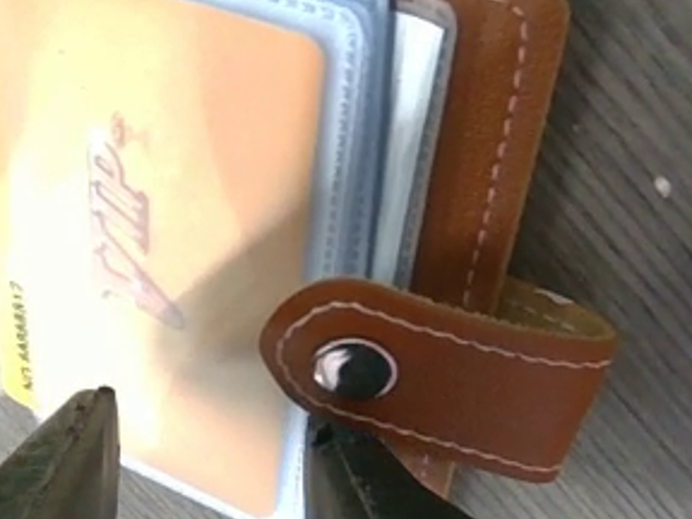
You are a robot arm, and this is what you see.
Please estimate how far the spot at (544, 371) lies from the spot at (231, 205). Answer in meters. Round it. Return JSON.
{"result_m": 0.04}
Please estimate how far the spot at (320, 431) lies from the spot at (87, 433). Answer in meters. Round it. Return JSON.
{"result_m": 0.03}
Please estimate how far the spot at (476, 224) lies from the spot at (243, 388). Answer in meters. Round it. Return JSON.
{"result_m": 0.04}
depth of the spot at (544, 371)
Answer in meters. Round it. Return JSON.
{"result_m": 0.12}
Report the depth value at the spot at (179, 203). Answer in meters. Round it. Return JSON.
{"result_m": 0.13}
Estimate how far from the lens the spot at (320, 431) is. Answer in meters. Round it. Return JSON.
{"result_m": 0.13}
